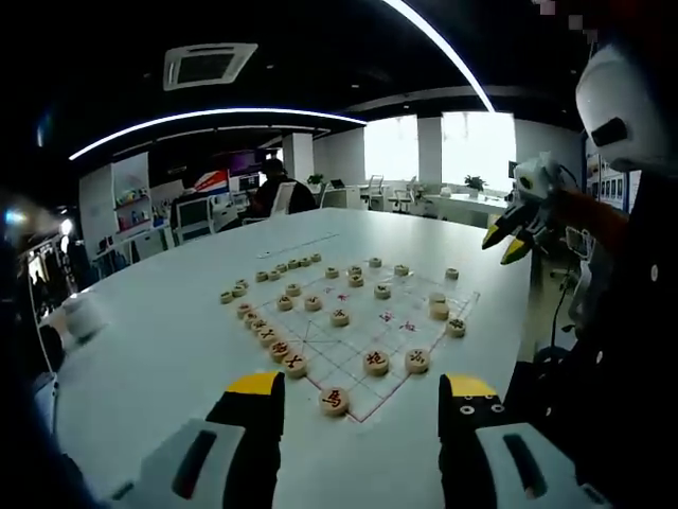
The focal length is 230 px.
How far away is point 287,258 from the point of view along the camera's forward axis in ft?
1.760

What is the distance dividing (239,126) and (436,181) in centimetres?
466.4

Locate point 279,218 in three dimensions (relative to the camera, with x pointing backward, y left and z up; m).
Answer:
(-1.089, 0.402, 0.287)

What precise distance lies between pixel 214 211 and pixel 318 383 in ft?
10.152

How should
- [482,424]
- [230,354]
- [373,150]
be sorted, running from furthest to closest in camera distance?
[373,150], [230,354], [482,424]

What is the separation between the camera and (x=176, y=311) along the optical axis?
0.314 meters

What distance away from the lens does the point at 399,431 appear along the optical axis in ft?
0.487

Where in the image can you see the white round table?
[160,340]

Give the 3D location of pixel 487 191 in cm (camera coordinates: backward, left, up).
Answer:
(-365.0, -260.4, 163.6)

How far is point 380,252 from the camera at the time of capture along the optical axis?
1.779 feet

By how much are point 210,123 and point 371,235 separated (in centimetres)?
495.3

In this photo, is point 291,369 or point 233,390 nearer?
point 233,390

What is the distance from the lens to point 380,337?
0.262 meters

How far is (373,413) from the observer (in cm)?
16.8

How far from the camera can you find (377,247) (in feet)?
1.891

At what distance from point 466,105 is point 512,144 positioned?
1.207 m

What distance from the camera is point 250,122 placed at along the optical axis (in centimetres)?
382.6

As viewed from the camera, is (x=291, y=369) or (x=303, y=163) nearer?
(x=291, y=369)

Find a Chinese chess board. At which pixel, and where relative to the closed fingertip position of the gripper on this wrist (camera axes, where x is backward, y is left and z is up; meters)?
[395, 315], offset (-0.179, -0.057, -0.007)
